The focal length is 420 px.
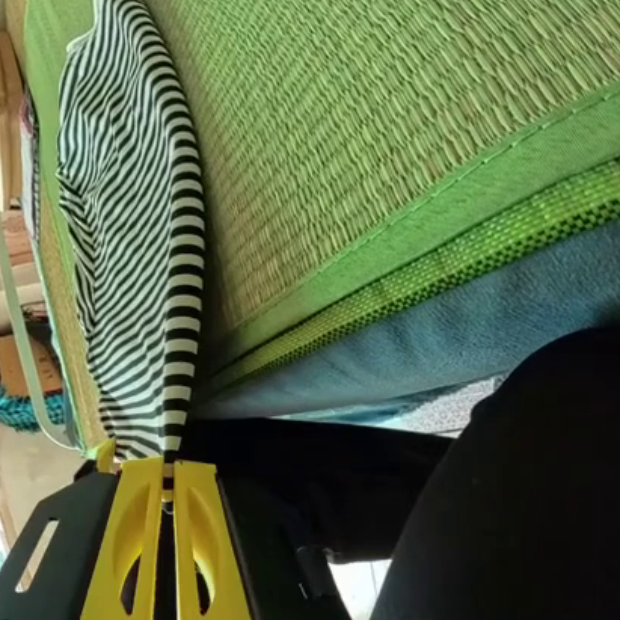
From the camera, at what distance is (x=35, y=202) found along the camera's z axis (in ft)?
2.839

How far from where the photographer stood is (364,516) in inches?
16.09

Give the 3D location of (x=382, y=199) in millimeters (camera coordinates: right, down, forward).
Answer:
(26, -38, 151)

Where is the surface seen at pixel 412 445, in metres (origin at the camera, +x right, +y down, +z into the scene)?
(0.127, 0.150, 0.491)

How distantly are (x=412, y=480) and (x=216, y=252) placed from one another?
13.38 inches

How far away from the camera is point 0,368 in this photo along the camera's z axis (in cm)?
217.9

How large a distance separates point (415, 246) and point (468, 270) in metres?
0.018

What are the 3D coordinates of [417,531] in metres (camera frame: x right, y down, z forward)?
(0.051, 0.089, 0.167)

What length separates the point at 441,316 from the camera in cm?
16.0

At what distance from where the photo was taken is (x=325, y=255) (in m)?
0.177

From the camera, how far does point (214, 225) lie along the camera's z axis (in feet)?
0.825

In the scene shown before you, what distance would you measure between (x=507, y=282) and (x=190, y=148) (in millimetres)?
206

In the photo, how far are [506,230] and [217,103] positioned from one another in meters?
0.176

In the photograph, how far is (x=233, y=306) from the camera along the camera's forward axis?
24.0 centimetres

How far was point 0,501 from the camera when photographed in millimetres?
2317

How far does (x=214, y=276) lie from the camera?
0.256 m

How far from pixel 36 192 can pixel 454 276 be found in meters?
0.979

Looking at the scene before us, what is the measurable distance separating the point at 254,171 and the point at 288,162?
0.029m
